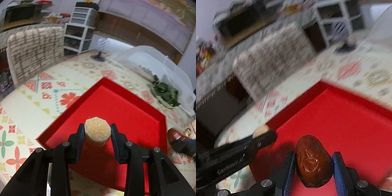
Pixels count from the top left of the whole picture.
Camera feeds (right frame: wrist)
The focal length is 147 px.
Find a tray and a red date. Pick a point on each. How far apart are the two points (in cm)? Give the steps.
Tray: at (350, 119), depth ≈ 26.4 cm
Red date: at (313, 164), depth ≈ 10.1 cm
Difference in the image plane ≈ 7.5 cm
Depth difference = 26.4 - 10.1 = 16.3 cm
Total distance = √(difference in the image plane² + depth difference²) = √(7.5² + 16.3²) = 17.9 cm
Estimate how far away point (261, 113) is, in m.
0.39
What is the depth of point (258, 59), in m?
0.58
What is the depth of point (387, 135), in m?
0.21
